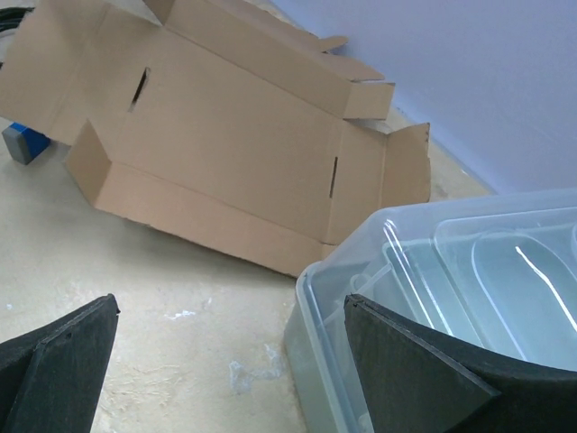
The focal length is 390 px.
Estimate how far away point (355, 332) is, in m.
0.14
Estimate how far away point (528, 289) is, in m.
0.20
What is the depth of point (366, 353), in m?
0.12
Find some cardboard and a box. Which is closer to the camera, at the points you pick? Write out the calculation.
Cardboard: pixel (198, 104), depth: about 44.2 cm
Box: pixel (485, 266), depth: about 20.8 cm
Comparison: 20.8 < 44.2
Closer to the camera: box
